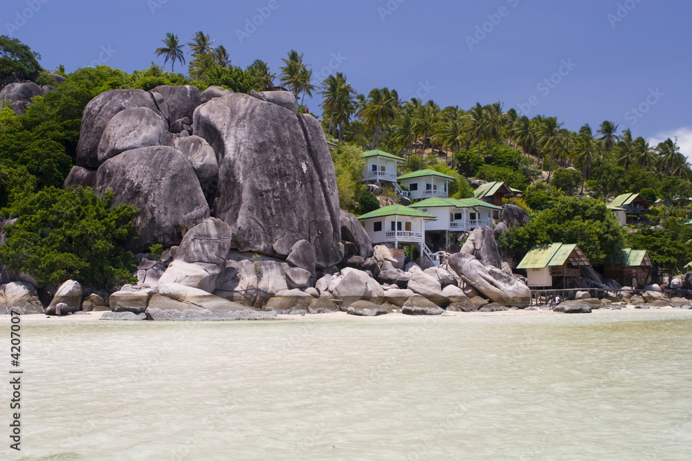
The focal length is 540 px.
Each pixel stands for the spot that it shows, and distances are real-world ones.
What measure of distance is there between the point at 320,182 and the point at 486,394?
88.6 ft

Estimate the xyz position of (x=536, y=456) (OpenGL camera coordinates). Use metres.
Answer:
(1.97, -2.34, -5.55)

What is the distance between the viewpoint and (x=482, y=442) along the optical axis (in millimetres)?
6004

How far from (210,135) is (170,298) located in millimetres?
13562

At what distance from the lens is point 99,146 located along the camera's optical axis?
31453 mm

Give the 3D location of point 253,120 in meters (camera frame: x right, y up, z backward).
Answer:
(-5.65, 6.73, -32.84)

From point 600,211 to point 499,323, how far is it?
2317cm

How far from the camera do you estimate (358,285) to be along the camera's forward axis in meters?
29.4

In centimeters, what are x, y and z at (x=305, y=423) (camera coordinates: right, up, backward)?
(-51, -241, -671)

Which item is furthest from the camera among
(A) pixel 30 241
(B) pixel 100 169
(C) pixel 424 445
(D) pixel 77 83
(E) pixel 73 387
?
(D) pixel 77 83

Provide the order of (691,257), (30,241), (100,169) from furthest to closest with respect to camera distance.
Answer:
(691,257), (100,169), (30,241)

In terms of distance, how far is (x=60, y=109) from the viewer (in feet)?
113

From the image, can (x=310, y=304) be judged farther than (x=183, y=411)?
Yes

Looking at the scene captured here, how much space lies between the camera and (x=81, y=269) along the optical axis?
2573 cm

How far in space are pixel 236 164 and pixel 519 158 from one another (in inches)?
1862

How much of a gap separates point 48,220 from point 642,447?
90.8ft

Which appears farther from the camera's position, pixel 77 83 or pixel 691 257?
pixel 691 257

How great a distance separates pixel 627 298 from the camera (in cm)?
3775

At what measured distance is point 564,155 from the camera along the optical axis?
72938 millimetres

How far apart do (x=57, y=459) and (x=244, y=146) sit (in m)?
27.9

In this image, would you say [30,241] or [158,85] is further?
[158,85]

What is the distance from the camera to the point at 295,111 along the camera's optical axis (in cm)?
3628

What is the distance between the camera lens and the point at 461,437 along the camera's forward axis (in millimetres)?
6191
